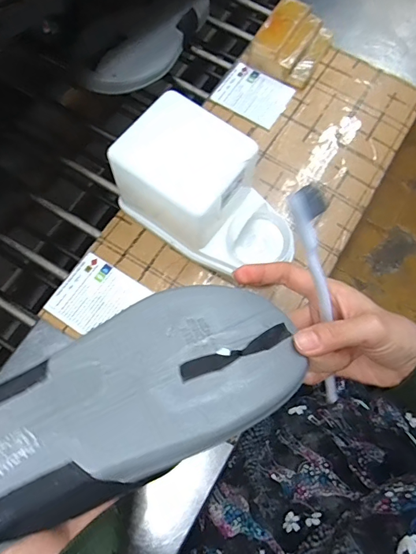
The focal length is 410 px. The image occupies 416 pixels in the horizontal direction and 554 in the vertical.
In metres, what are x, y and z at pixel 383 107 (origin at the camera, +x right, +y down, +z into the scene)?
(0.226, -0.218, 0.529)

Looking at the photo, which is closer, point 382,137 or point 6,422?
point 6,422

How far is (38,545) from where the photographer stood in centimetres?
23.9

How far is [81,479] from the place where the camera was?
0.699ft

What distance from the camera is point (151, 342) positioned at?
0.256 meters

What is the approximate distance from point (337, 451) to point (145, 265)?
0.267 meters

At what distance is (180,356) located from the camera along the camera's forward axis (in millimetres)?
253

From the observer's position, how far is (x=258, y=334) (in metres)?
0.270

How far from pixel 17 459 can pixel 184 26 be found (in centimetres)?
56.9

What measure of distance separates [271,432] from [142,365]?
0.816 feet

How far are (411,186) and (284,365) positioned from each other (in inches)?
54.46

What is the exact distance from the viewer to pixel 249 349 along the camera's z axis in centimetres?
26.2

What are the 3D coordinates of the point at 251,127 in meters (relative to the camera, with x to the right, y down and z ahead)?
(0.054, -0.185, 0.511)

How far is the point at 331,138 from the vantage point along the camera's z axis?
50.4cm

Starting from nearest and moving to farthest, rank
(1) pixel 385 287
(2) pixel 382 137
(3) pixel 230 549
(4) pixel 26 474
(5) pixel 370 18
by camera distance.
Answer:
(4) pixel 26 474 → (3) pixel 230 549 → (2) pixel 382 137 → (5) pixel 370 18 → (1) pixel 385 287

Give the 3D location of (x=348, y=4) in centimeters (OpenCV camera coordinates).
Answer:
(20.6, -39.8, 60.3)

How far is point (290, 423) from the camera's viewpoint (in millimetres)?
440

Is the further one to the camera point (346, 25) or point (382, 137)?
point (346, 25)

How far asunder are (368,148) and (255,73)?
17.6 cm

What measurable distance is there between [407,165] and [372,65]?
3.650ft

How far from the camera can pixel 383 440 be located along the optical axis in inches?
16.69

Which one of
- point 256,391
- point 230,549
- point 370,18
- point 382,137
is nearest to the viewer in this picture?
point 256,391

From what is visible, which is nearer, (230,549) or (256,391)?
(256,391)
